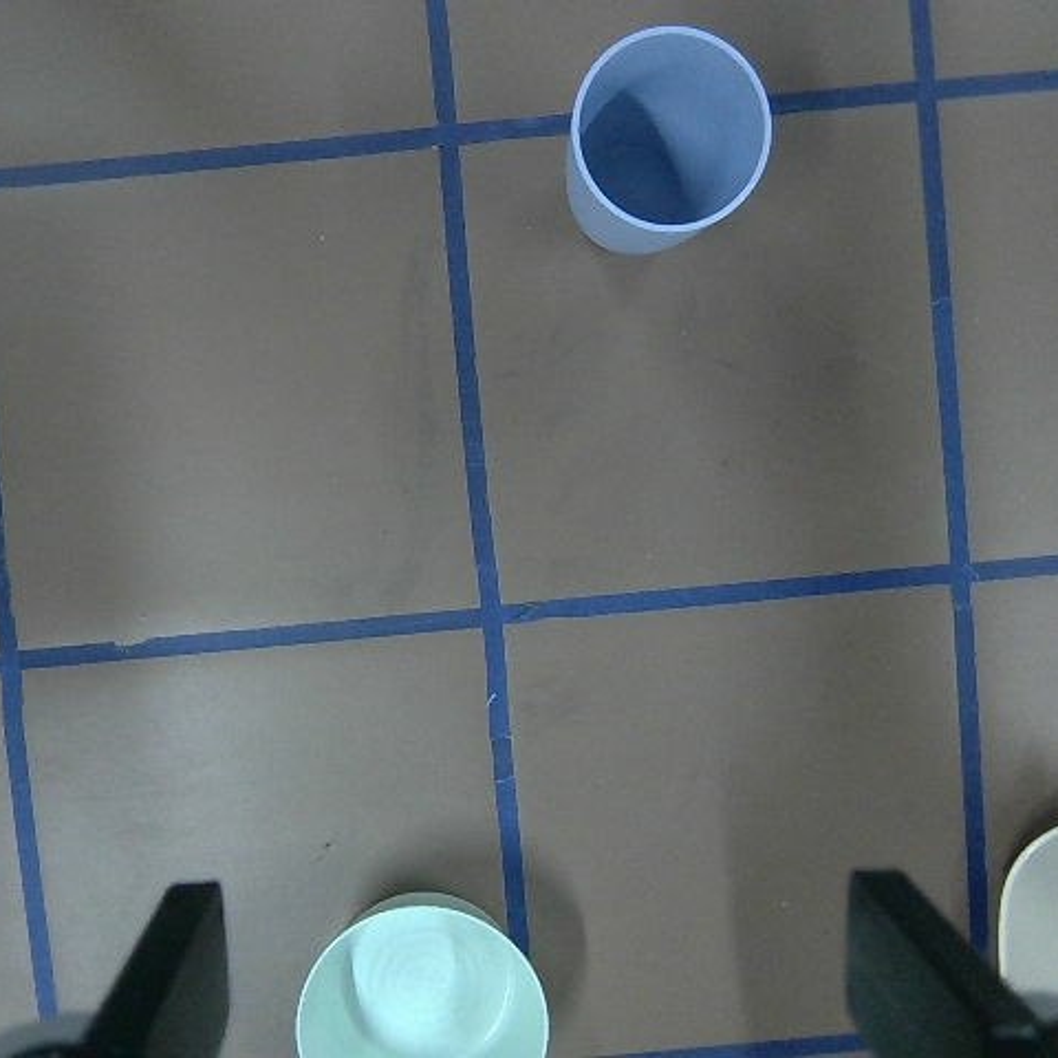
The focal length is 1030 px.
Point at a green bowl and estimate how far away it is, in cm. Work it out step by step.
Pixel: (424, 990)
Opposite edges: (309, 975), (536, 975)
Size in the image = 536 − 309 = 227 px
Actual size ≈ 10.9 cm
Distance from the camera = focal length × actual size ÷ size in the image = 1030 × 10.9 ÷ 227 = 49.5 cm
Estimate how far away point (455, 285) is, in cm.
50.5
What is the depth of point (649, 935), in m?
0.524
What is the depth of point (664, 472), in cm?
51.0
